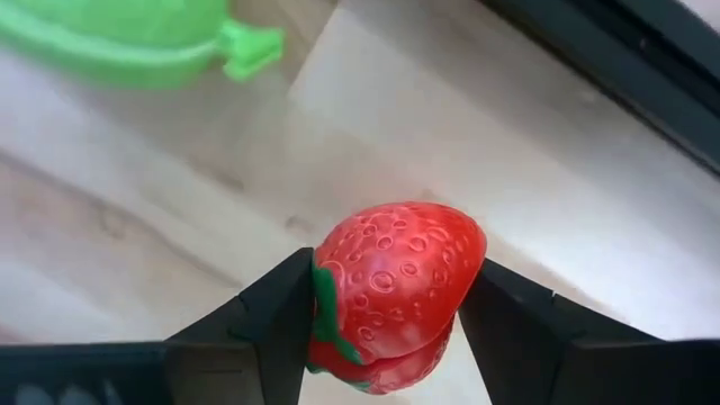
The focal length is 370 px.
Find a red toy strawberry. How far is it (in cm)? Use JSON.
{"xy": [399, 281], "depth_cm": 8.0}
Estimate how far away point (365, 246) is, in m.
0.086
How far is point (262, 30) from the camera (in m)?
0.098
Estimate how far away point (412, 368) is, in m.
0.086
